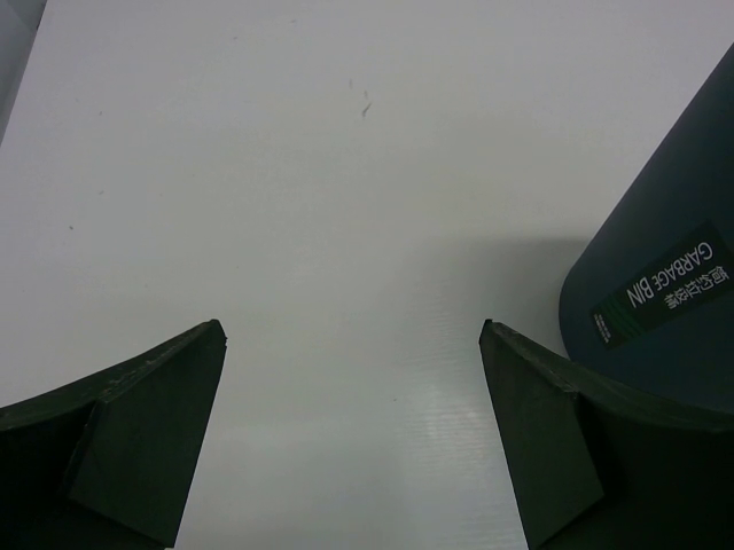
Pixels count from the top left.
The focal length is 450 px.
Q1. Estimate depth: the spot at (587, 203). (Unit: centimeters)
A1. 38 centimeters

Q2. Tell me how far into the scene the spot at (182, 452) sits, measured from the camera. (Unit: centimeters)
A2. 12 centimeters

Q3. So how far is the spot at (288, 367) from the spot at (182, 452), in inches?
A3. 8 inches

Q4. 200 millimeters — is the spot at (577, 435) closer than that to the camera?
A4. yes

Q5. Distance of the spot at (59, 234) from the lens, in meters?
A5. 0.38 meters

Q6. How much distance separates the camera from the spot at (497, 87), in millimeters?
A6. 434 millimeters

